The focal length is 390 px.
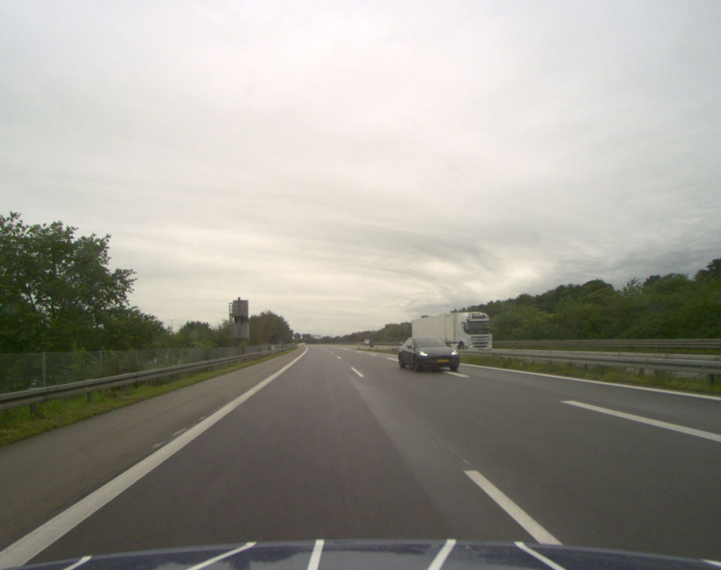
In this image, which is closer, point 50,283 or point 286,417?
point 286,417

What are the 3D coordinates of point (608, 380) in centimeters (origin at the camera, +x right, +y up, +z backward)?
(754, -302, -1255)

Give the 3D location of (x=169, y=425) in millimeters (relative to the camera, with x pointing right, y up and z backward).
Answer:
(-4043, -2935, -7462)

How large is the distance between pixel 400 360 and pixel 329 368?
464 centimetres

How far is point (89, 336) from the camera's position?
71.3 ft

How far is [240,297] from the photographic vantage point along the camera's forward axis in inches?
1382

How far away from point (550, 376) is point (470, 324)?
26.1 meters

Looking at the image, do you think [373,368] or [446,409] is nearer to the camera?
[446,409]

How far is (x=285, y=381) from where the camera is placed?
15.5 metres

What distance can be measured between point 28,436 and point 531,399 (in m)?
11.0

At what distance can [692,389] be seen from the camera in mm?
10198

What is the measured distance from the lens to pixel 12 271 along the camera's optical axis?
1971cm

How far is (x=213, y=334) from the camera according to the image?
5628 centimetres

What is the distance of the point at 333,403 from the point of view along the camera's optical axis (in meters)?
9.83

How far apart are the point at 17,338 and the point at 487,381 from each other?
22847 mm

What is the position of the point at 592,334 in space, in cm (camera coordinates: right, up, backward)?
(2101, -484, -3798)

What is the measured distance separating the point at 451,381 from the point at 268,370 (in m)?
11.8

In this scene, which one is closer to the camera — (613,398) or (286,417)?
(286,417)

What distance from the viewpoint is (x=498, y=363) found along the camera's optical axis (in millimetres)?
19356

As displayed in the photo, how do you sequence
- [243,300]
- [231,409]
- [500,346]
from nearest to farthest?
[231,409], [243,300], [500,346]

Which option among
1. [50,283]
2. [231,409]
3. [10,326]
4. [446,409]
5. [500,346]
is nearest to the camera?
[446,409]

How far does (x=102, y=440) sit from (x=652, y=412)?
10538 millimetres

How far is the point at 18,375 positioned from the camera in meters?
17.4
